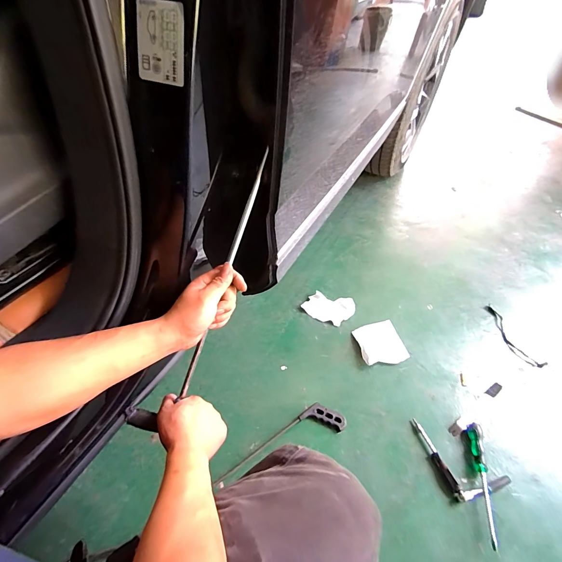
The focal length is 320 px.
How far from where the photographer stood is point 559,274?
1268mm

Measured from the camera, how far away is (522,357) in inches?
39.15

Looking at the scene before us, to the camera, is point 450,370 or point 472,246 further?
point 472,246

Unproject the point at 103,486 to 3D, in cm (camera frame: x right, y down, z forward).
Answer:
(-40.6, 47.1, 73.4)

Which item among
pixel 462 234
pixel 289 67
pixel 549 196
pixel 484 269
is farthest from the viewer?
pixel 549 196

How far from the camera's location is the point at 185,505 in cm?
35.9

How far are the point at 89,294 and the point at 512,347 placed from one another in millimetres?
1172

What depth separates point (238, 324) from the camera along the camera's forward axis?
1013mm

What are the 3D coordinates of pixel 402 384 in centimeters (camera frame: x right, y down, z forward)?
(35.2, 30.1, 92.7)

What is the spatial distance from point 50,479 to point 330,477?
1.285 feet

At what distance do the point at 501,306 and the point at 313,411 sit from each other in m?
0.788

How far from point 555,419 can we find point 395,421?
44.2 centimetres

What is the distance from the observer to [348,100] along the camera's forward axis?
1.901 ft

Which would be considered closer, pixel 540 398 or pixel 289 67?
pixel 289 67

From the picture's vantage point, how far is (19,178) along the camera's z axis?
0.413 m

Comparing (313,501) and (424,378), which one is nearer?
(313,501)

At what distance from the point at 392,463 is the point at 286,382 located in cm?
32.6

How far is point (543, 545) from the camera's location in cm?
70.2

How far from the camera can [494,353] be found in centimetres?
100.2

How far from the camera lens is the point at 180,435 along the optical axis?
47.2 centimetres

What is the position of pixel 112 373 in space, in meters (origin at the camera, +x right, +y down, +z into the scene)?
(-0.222, 0.121, 0.420)

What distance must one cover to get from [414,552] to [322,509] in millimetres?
464

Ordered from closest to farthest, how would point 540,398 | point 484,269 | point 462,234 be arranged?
1. point 540,398
2. point 484,269
3. point 462,234
